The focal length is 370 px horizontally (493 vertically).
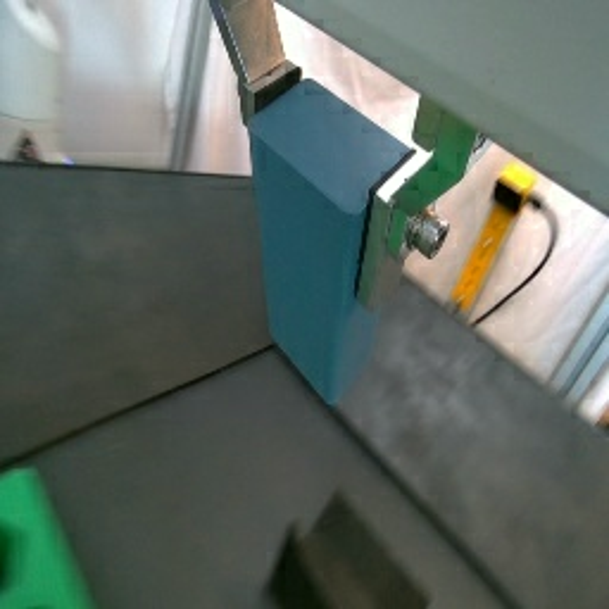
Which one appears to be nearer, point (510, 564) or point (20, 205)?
point (20, 205)

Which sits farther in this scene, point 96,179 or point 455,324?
point 455,324

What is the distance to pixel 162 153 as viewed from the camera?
1.04m

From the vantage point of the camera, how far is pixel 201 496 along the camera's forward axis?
1.266 feet

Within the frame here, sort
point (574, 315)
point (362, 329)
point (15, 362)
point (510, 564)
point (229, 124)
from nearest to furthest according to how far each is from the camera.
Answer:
point (362, 329) → point (15, 362) → point (510, 564) → point (574, 315) → point (229, 124)

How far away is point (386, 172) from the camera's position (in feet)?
0.37

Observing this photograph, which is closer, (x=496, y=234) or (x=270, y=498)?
(x=270, y=498)

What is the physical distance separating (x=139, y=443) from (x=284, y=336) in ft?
0.95

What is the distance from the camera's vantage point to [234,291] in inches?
21.66

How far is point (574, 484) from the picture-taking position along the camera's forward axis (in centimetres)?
45.9

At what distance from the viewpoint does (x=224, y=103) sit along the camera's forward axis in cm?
91.0

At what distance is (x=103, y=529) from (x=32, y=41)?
0.44 m

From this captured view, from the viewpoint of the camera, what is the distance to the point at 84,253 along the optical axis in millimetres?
399

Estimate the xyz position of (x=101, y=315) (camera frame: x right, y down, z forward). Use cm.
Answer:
(-21.5, 0.7, 40.6)

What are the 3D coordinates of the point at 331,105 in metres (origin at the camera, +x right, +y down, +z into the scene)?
(0.012, -0.053, 0.130)

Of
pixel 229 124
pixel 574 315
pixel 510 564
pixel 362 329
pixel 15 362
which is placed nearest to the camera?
pixel 362 329

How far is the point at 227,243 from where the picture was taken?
1.801 ft

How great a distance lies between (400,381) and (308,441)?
0.502 feet

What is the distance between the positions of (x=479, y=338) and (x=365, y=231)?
19.70 inches

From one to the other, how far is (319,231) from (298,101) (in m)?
0.04

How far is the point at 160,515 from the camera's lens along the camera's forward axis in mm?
357

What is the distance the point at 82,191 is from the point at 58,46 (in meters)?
0.20

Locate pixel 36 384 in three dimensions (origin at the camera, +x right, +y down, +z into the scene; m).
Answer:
(-0.251, 0.056, 0.355)
